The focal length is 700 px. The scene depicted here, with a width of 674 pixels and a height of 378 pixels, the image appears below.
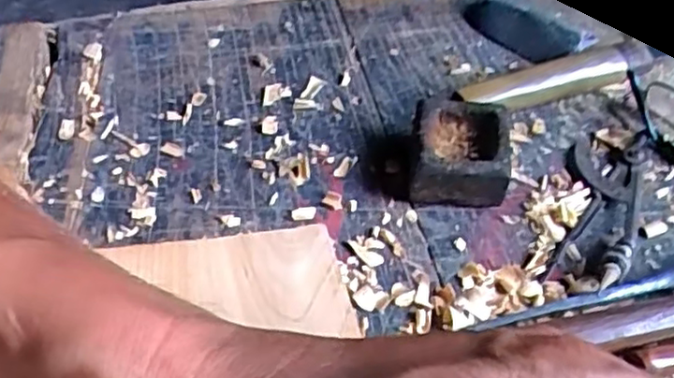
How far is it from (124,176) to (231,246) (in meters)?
0.12

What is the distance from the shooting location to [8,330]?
0.17 meters

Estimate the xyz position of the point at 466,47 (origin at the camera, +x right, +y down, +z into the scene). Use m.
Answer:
(0.078, -0.086, 0.426)

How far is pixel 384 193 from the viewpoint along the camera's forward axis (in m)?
0.35

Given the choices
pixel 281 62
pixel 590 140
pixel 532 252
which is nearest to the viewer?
pixel 532 252

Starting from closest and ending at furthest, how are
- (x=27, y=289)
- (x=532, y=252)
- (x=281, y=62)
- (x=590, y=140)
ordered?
(x=27, y=289), (x=532, y=252), (x=590, y=140), (x=281, y=62)

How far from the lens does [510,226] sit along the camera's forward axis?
33.6 cm

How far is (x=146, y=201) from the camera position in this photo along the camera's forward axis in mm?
340

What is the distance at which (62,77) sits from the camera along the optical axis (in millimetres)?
394

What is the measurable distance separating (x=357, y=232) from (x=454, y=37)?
0.16 m

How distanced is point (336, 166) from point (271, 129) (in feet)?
0.14

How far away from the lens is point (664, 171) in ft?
1.18

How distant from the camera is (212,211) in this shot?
0.34m

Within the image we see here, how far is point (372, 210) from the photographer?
341 millimetres

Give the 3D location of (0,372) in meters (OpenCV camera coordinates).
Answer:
(-0.083, 0.045, 0.174)

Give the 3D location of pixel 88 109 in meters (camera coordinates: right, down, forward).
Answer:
(-0.134, -0.043, 0.380)

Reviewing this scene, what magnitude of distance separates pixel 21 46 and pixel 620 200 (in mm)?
341

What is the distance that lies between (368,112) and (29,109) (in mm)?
182

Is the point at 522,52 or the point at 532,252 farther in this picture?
the point at 522,52

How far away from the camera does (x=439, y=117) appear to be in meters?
0.35

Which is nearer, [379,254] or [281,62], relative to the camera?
[379,254]

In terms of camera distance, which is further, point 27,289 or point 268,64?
point 268,64

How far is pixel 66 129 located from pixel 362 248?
16.8cm
